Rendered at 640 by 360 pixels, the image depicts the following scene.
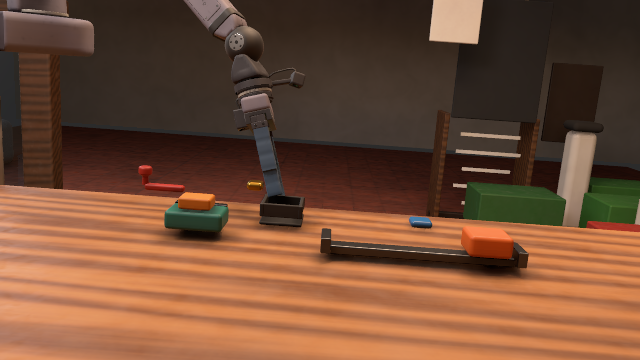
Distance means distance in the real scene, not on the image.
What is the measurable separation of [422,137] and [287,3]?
293.2cm

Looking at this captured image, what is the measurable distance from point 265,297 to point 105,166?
5362 millimetres

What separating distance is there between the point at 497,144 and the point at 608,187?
4.577 metres

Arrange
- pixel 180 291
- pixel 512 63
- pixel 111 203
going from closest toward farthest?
pixel 180 291
pixel 111 203
pixel 512 63

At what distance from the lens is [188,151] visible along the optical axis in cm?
678.1

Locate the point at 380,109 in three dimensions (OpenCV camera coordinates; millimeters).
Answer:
(948, -1105, 8549)

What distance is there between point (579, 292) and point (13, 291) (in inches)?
26.66

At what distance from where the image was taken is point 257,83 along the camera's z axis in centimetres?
97.1

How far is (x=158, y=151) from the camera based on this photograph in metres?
6.629

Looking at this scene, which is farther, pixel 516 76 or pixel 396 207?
pixel 396 207

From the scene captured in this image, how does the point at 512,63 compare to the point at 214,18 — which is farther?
the point at 512,63

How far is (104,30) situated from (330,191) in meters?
5.315

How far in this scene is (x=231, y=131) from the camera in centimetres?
867.8

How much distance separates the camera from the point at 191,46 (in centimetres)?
842.8

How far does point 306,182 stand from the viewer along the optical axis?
5.463 metres

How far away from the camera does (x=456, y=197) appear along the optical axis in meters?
5.268

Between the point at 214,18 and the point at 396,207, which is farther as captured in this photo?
the point at 396,207

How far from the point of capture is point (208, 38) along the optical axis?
8.398 m

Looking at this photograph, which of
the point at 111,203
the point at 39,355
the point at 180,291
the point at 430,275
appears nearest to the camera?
the point at 39,355

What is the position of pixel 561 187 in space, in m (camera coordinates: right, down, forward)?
(1.795, 0.056, 4.054)

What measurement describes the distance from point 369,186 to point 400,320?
491.6 centimetres

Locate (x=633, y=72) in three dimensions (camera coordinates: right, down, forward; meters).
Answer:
(4.793, -1.644, 8.341)

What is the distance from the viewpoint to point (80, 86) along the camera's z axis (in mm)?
8594
